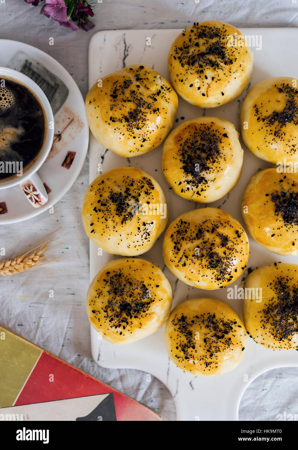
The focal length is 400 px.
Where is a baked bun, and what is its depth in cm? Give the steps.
Location: (131, 110)
Endpoints: (95, 136), (169, 84)
Size in pixels = √((169 - 95)² + (136 - 84)²) = 90 px
Actual size ≈ 7.1 cm
Distance = focal length × actual size / size in pixels = 400 × 7.1 / 90 = 31.6 cm
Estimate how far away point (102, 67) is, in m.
0.352
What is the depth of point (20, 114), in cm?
33.8
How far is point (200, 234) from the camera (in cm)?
31.1
